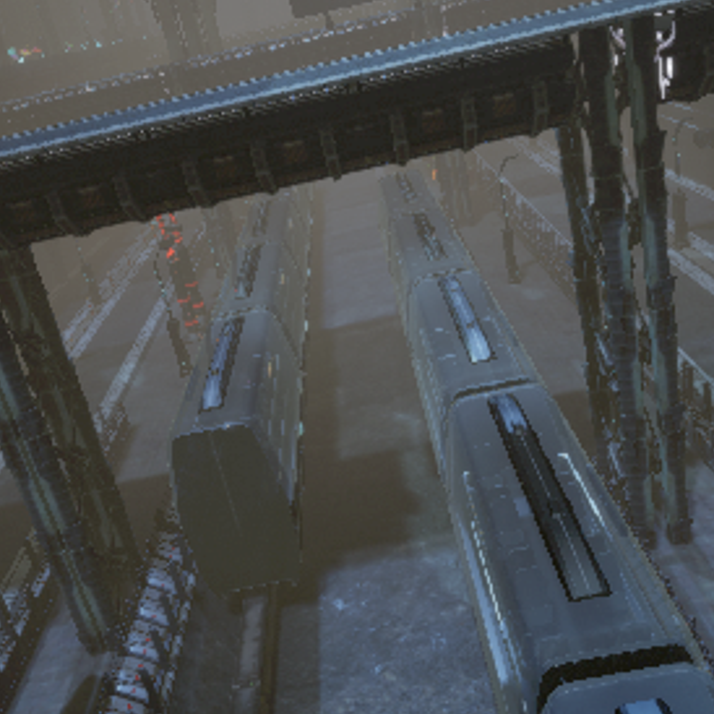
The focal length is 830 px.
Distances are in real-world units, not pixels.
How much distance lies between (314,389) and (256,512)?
45.9 feet

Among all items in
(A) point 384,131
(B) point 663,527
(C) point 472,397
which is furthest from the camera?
(B) point 663,527

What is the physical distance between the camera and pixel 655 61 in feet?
52.6

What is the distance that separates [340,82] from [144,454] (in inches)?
758

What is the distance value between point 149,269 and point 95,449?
3422 cm

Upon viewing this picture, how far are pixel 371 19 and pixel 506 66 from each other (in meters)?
29.2

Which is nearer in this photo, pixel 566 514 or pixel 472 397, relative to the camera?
pixel 566 514

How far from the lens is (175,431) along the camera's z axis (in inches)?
1226

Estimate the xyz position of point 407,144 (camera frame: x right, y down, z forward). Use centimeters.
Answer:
(93, -402, 1559)

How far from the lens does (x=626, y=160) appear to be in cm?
5378

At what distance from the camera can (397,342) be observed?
122 feet

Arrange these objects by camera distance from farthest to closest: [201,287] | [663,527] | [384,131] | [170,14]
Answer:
[170,14] → [201,287] → [663,527] → [384,131]

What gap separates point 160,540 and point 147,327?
21658mm

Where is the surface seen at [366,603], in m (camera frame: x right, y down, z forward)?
(0.20, 6.39, 22.00)

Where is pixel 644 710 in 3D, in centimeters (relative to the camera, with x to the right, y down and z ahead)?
(334, 409, 993)

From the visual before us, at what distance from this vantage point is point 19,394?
58.4ft

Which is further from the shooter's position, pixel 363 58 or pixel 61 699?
pixel 61 699

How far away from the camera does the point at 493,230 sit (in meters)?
45.9

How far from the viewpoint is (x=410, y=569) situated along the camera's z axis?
22.9 m

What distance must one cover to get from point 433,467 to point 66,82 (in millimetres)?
53517

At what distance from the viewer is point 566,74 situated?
55.8 feet

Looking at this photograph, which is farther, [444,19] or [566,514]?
[444,19]

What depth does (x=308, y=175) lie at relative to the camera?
16.1 m
